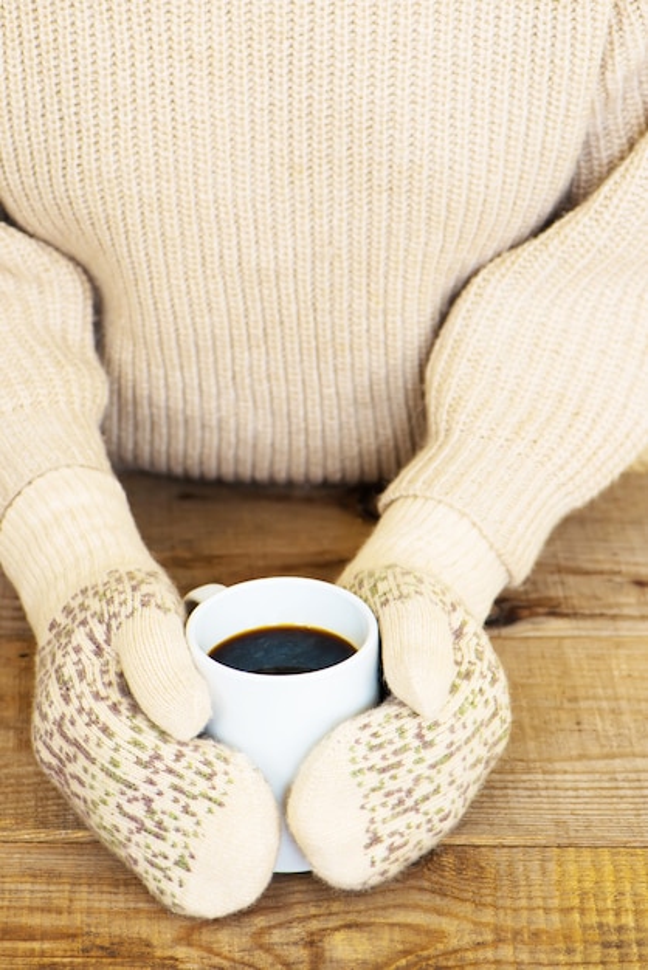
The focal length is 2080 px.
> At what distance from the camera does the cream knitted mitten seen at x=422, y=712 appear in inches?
35.3
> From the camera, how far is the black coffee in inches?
36.2
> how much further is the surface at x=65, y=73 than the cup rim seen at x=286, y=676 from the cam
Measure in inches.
5.7
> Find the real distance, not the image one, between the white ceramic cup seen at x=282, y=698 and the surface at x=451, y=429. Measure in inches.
9.4
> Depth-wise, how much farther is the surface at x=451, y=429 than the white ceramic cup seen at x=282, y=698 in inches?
7.5
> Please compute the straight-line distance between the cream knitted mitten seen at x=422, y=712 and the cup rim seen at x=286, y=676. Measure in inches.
2.5
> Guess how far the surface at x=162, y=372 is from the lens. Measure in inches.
44.7
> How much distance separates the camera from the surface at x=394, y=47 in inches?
39.8
